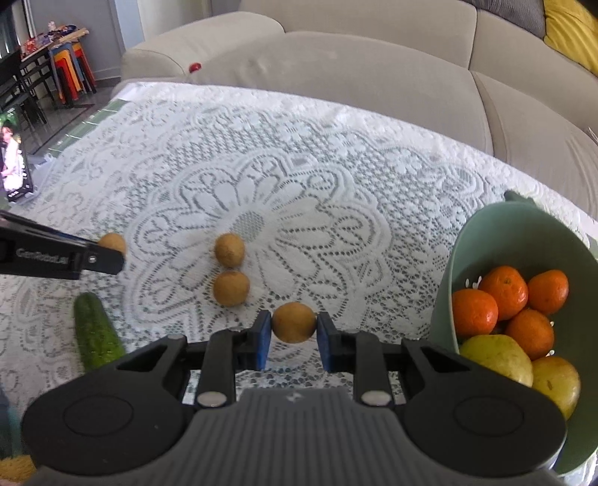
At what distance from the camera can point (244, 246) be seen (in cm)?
24.3

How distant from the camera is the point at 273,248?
0.241 m

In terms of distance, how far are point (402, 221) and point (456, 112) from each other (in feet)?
1.225

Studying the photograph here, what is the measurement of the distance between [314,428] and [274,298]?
16.7cm

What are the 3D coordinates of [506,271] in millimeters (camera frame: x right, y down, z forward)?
(169, 16, 176)

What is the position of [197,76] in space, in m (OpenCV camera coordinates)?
(-0.237, -0.430, 0.560)

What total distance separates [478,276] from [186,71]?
78.6cm

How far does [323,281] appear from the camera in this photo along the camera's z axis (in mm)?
222

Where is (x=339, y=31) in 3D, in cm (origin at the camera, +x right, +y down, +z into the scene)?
(17.2, -84.1, 81.8)

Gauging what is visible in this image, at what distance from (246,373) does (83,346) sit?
12.2cm

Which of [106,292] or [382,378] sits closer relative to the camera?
[382,378]

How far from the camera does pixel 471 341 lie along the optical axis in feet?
0.489

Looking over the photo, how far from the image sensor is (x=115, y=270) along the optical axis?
0.166m

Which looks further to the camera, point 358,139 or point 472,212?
point 358,139

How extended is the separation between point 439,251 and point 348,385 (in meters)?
0.149

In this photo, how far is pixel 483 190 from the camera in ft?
0.955

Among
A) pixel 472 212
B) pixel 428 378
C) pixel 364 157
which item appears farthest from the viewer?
pixel 364 157

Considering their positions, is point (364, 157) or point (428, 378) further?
point (364, 157)

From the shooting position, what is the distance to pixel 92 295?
0.188m

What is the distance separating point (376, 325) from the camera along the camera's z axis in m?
0.199

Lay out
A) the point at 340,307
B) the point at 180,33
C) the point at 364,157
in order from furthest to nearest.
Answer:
the point at 180,33, the point at 364,157, the point at 340,307

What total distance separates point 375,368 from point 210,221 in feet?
0.731

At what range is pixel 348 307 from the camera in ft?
0.683
